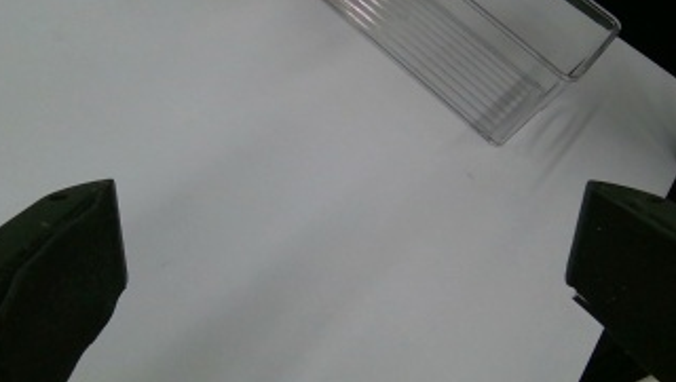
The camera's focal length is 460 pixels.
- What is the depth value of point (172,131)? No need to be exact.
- Roughly 10 in
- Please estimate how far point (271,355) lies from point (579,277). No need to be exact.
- Roughly 6 in
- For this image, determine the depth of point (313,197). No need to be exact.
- Roughly 11 in
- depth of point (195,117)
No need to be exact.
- Roughly 11 in
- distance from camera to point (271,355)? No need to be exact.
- Roughly 9 in
